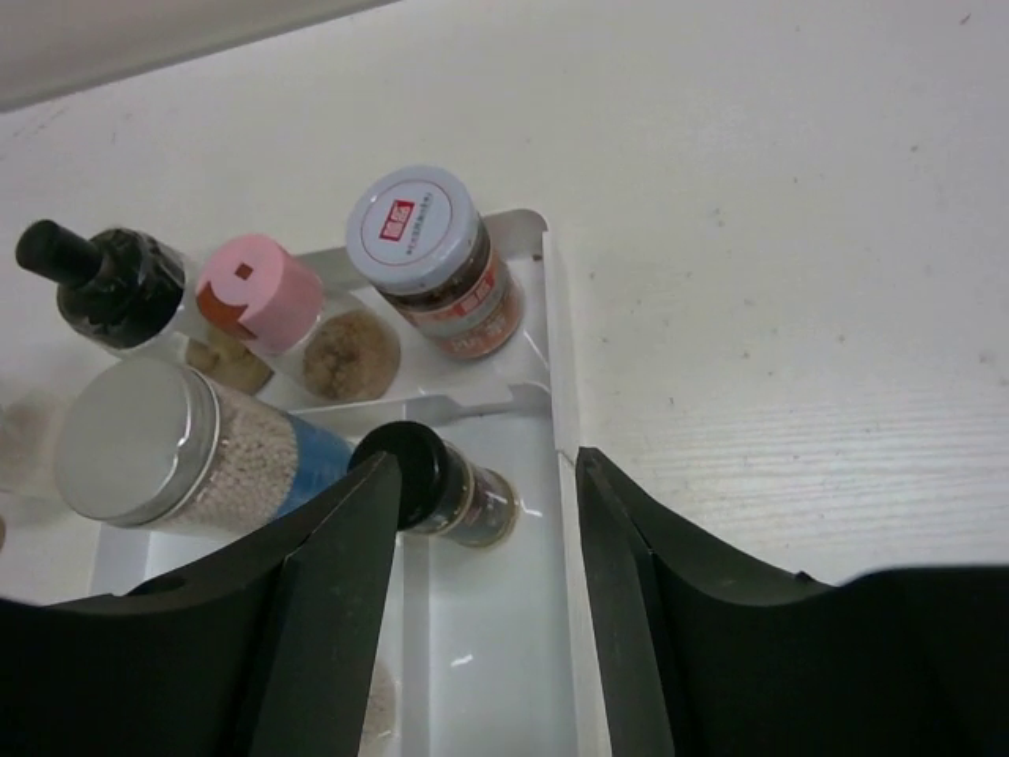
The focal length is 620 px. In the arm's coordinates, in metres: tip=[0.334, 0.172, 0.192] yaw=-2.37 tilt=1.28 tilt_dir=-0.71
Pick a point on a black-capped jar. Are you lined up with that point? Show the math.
Black-capped jar: pixel (457, 500)
Where the gripper would land if lowered vertically: (601, 554)
Error right in the picture ~ -0.040 m
Error up in the picture ~ 0.011 m
Picture right, in the arm's axes = (cos(yaw), sin(yaw)) = (cos(-2.37), sin(-2.37)) = (-0.717, -0.697)
Picture up, in the arm's axes = (-sin(yaw), cos(yaw)) = (0.697, -0.717)
Move = error right * picture right + error up * picture up = -0.040 * (-0.717, -0.697) + 0.011 * (0.697, -0.717) = (0.036, 0.020) m
New position = tip + move = (0.334, 0.172) + (0.036, 0.020) = (0.370, 0.192) m
Distance to move = sqrt(0.036**2 + 0.020**2) = 0.041 m
Lined up (within 0.02 m)? 0.041 >= 0.02, so no
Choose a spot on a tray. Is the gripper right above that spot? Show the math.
Tray: pixel (475, 645)
Where the gripper would land if lowered vertically: (601, 554)
Error right in the picture ~ -0.065 m
Error up in the picture ~ -0.040 m
Picture right, in the arm's axes = (cos(yaw), sin(yaw)) = (cos(-2.37), sin(-2.37)) = (-0.717, -0.697)
Picture up, in the arm's axes = (-sin(yaw), cos(yaw)) = (0.697, -0.717)
Move = error right * picture right + error up * picture up = -0.065 * (-0.717, -0.697) + (-0.040) * (0.697, -0.717) = (0.019, 0.074) m
New position = tip + move = (0.334, 0.172) + (0.019, 0.074) = (0.353, 0.246) m
Distance to move = sqrt(0.019**2 + 0.074**2) = 0.076 m
Lined up (within 0.02 m)? 0.076 >= 0.02, so no
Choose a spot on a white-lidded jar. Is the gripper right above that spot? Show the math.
White-lidded jar: pixel (418, 240)
Where the gripper would land if lowered vertically: (601, 554)
Error right in the picture ~ -0.055 m
Error up in the picture ~ 0.124 m
Picture right, in the arm's axes = (cos(yaw), sin(yaw)) = (cos(-2.37), sin(-2.37)) = (-0.717, -0.697)
Picture up, in the arm's axes = (-sin(yaw), cos(yaw)) = (0.697, -0.717)
Move = error right * picture right + error up * picture up = -0.055 * (-0.717, -0.697) + 0.124 * (0.697, -0.717) = (0.126, -0.051) m
New position = tip + move = (0.334, 0.172) + (0.126, -0.051) = (0.460, 0.121) m
Distance to move = sqrt(0.126**2 + (-0.051)**2) = 0.136 m
Lined up (within 0.02 m)? 0.136 >= 0.02, so no
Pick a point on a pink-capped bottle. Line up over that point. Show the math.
Pink-capped bottle: pixel (264, 298)
Where the gripper would land if lowered vertically: (601, 554)
Error right in the picture ~ -0.122 m
Error up in the picture ~ 0.100 m
Picture right, in the arm's axes = (cos(yaw), sin(yaw)) = (cos(-2.37), sin(-2.37)) = (-0.717, -0.697)
Picture up, in the arm's axes = (-sin(yaw), cos(yaw)) = (0.697, -0.717)
Move = error right * picture right + error up * picture up = -0.122 * (-0.717, -0.697) + 0.100 * (0.697, -0.717) = (0.157, 0.013) m
New position = tip + move = (0.334, 0.172) + (0.157, 0.013) = (0.491, 0.185) m
Distance to move = sqrt(0.157**2 + 0.013**2) = 0.158 m
Lined up to begin with (within 0.02 m)? 0.158 >= 0.02, so no
